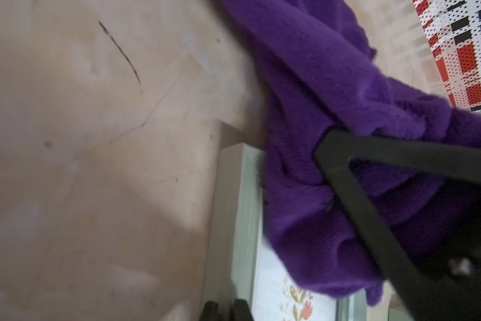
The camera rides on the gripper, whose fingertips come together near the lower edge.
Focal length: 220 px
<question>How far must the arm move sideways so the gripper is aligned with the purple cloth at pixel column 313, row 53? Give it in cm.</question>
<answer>right: 4</answer>
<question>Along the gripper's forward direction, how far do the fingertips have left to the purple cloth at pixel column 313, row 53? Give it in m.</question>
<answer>0.05</answer>
